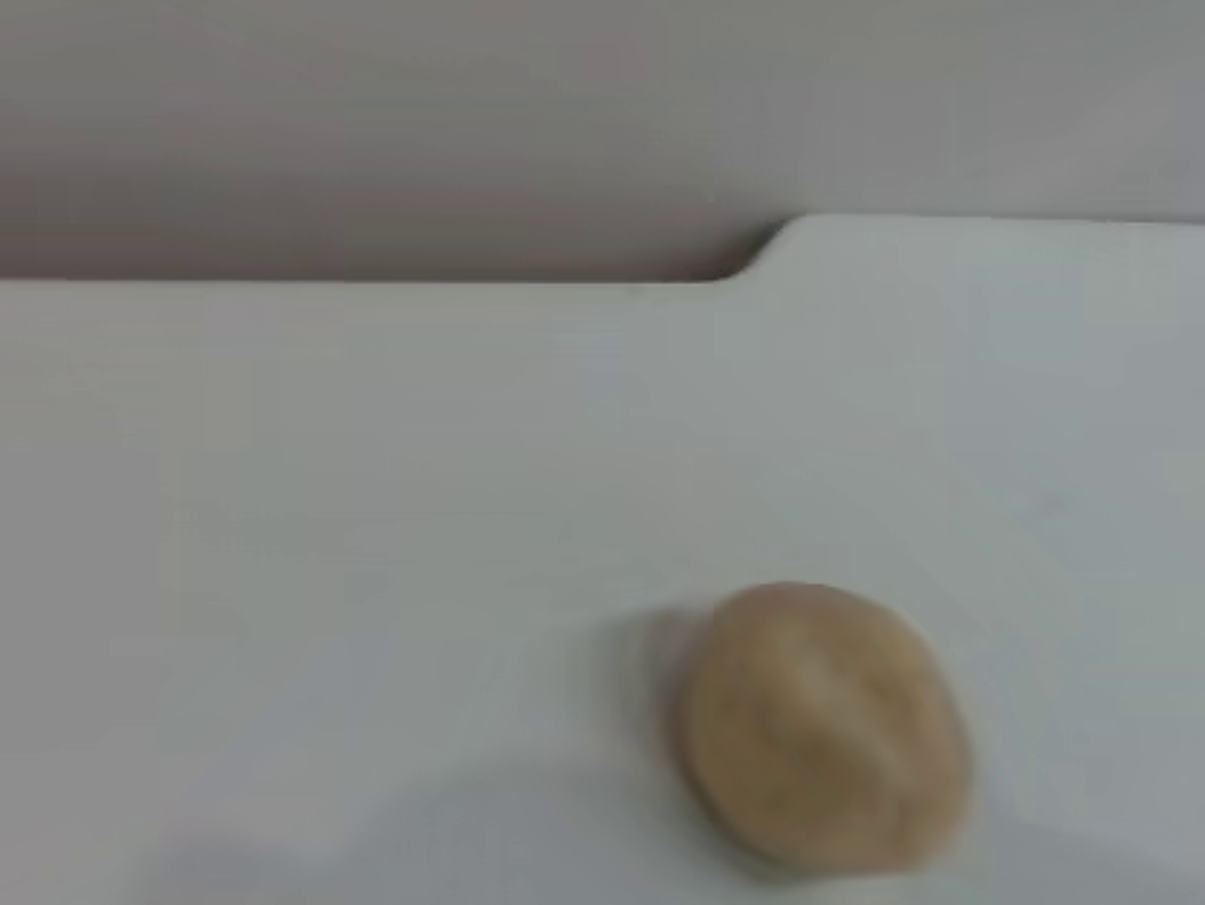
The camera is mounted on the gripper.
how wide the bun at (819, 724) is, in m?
0.060 m

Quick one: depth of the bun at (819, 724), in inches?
14.0 in

